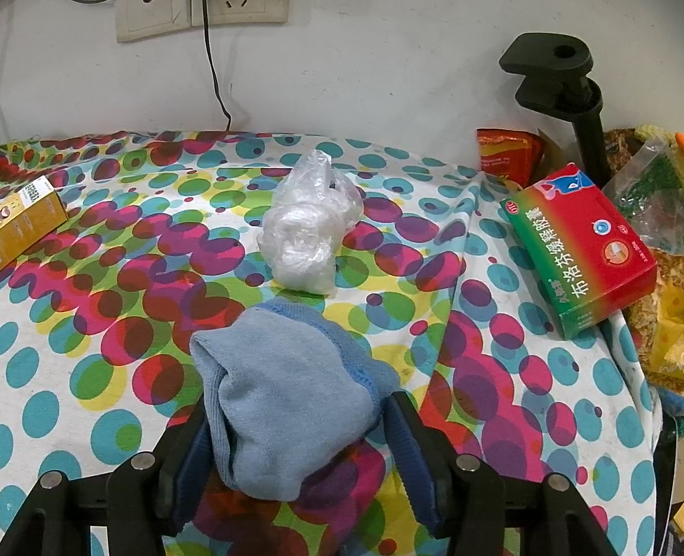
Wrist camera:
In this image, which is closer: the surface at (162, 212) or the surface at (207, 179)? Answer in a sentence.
Comparing the surface at (162, 212) with the surface at (207, 179), the nearer to the camera is the surface at (162, 212).

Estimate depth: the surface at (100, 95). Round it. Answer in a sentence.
The camera's distance to the surface at (100, 95) comes out to 10 inches.

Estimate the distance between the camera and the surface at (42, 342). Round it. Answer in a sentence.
Along the camera's viewing axis, the surface at (42, 342) is 5 inches out.

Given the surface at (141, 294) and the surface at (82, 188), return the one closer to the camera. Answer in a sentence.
In the depth comparison of the surface at (141, 294) and the surface at (82, 188), the closer one is the surface at (141, 294).

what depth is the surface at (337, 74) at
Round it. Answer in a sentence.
The surface at (337, 74) is at a depth of 10 inches.

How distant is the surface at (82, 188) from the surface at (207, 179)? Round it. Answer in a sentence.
The actual distance between the surface at (207, 179) and the surface at (82, 188) is close to 5 inches.

